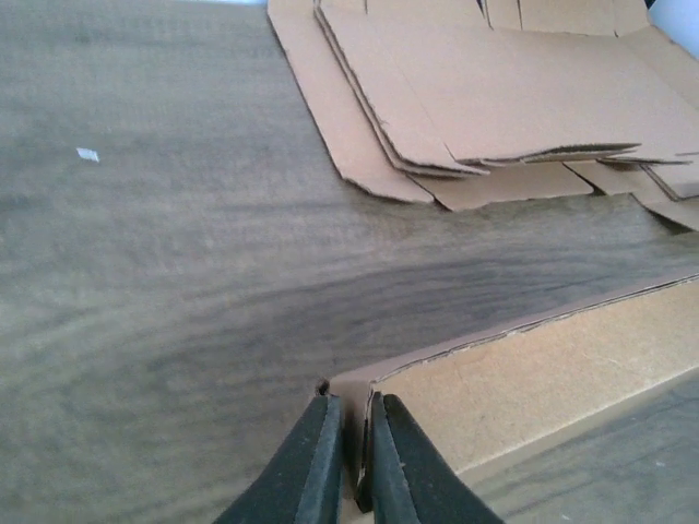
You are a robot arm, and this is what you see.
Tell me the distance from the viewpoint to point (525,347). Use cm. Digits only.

12.5

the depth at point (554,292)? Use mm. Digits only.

326

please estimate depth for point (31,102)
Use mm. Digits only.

310

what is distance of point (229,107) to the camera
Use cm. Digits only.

35.9

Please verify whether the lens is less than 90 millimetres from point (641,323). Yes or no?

no

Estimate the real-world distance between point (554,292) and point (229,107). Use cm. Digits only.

30.2

